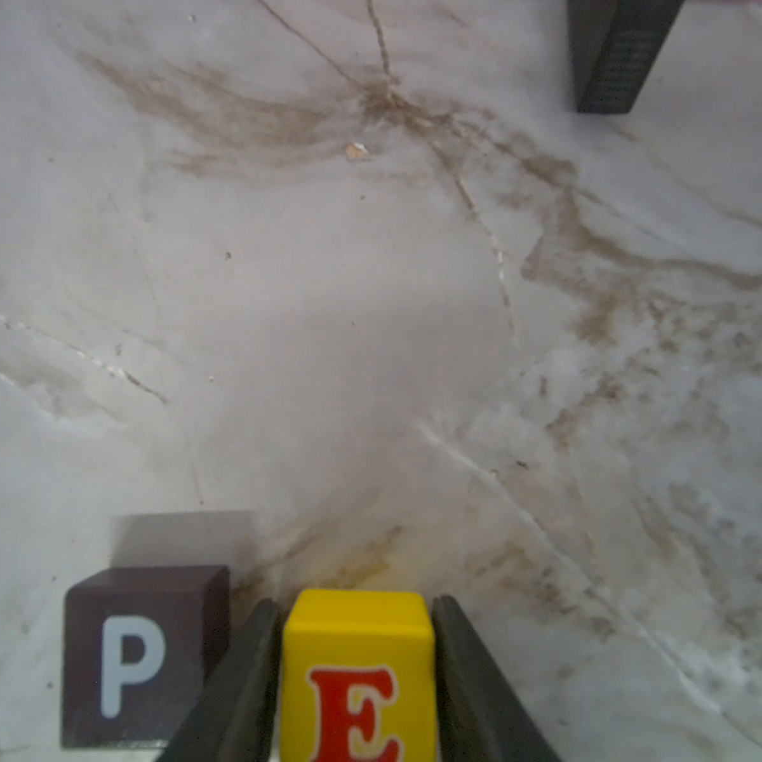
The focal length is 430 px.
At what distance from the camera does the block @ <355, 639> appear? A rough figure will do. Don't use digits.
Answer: Eight centimetres
